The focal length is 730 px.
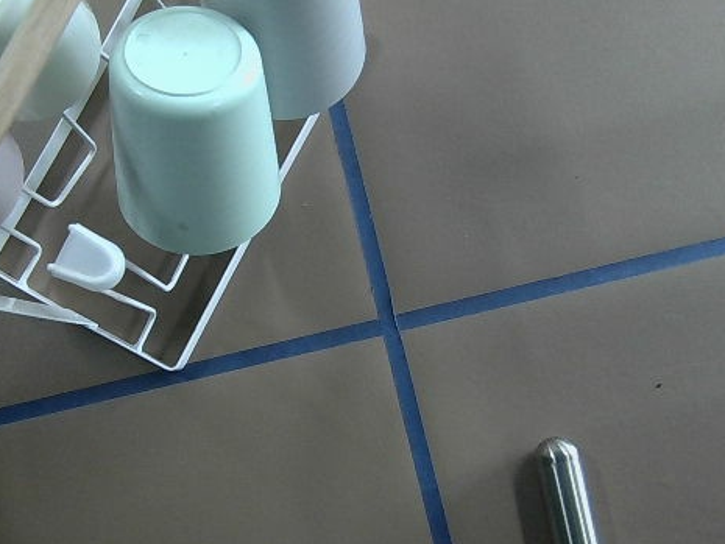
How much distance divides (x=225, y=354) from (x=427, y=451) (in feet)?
0.414

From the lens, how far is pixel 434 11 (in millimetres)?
435

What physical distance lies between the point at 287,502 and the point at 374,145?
20.9 centimetres

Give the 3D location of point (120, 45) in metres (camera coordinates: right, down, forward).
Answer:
(-0.089, -0.083, 0.267)

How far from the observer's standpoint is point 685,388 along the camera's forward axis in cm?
40.7

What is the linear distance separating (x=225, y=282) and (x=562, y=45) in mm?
236

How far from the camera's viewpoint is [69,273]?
0.833 ft

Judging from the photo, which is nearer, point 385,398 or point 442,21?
point 385,398

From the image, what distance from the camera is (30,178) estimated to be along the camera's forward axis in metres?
0.412

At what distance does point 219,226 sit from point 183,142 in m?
0.048

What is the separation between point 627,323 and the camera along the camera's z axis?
41.2 centimetres

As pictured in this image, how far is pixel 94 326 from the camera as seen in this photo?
40.2cm

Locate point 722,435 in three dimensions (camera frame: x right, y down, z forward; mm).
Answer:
(196, 90, 404)

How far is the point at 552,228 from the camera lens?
41.9 centimetres

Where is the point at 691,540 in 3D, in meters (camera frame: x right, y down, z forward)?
(0.178, 0.145, 0.396)

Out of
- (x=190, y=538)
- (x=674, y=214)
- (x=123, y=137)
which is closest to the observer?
(x=123, y=137)

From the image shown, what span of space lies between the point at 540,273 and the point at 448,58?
135 millimetres

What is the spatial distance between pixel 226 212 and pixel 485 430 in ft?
0.640

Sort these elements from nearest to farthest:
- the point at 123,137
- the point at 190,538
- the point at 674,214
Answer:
the point at 123,137 < the point at 190,538 < the point at 674,214

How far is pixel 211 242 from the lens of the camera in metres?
0.314

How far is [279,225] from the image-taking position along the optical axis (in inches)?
16.43

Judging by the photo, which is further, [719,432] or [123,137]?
[719,432]

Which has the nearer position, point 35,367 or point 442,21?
point 35,367
